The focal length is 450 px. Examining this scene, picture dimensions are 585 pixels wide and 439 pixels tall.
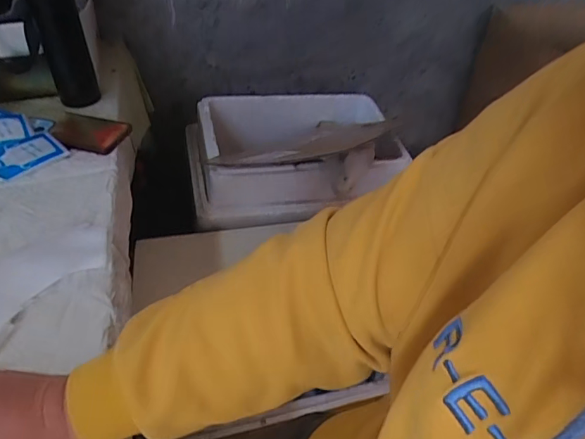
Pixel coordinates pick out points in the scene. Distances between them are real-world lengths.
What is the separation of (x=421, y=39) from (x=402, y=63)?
0.072 metres

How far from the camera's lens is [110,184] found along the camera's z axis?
59.2 centimetres

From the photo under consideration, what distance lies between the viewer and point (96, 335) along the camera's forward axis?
0.445 meters

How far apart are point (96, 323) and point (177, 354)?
17.4 cm

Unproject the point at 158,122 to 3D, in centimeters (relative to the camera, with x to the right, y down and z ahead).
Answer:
(-30.0, -21.8, 101.3)

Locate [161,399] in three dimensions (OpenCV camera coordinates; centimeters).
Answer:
(-9.3, 12.9, 32.3)

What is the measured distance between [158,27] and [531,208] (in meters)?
0.797

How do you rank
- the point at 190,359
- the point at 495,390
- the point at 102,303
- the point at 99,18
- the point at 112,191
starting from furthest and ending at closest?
the point at 99,18, the point at 112,191, the point at 102,303, the point at 190,359, the point at 495,390

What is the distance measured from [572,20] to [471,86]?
25.9cm

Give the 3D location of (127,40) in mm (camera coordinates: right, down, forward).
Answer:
(-308, -335, 842)

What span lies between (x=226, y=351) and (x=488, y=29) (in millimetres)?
1059

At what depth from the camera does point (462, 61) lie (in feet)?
3.674

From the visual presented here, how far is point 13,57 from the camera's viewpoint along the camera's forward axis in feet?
2.225

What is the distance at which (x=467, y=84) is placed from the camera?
47.18 inches

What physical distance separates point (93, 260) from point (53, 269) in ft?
0.138

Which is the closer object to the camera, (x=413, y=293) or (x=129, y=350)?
(x=413, y=293)

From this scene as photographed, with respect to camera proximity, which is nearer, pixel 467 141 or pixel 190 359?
pixel 467 141

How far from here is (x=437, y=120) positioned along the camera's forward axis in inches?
48.70

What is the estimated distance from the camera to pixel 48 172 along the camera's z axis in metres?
0.599

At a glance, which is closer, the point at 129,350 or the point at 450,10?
the point at 129,350

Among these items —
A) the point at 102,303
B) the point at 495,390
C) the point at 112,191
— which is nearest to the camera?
the point at 495,390

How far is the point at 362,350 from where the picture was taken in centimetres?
31.0

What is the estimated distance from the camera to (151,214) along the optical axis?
0.769 meters
